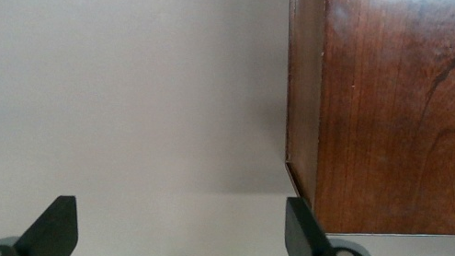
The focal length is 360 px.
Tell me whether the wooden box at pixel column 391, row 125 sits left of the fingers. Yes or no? No.
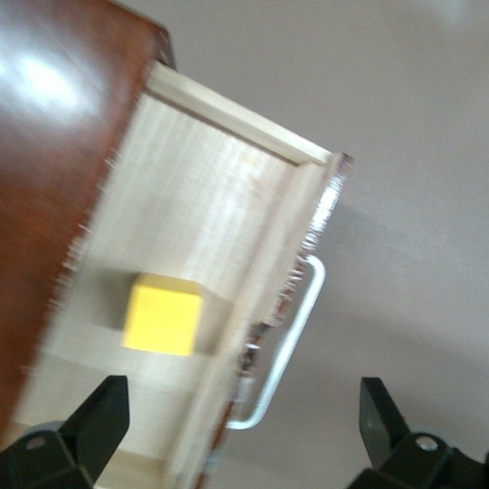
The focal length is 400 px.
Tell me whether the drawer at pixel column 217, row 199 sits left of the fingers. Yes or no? Yes.
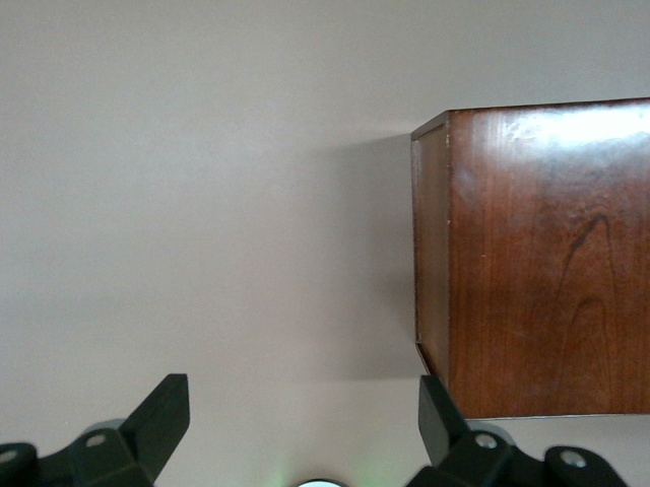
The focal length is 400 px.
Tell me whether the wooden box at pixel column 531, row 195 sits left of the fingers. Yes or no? No.
